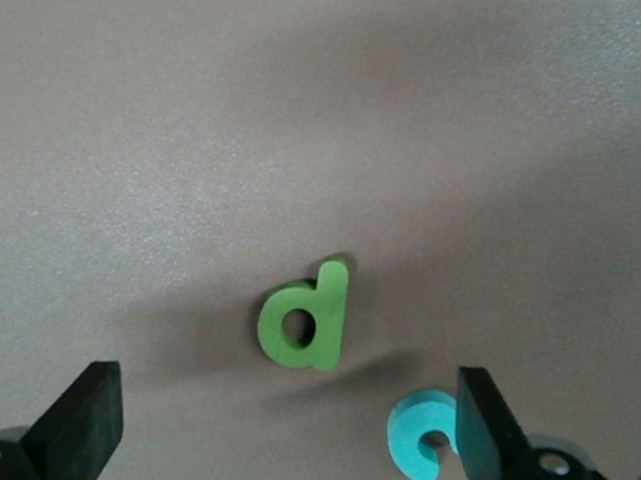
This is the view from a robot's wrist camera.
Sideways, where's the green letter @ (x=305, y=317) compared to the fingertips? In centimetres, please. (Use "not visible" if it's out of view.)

right 0.4 centimetres

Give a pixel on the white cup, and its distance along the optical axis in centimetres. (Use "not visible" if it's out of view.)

not visible

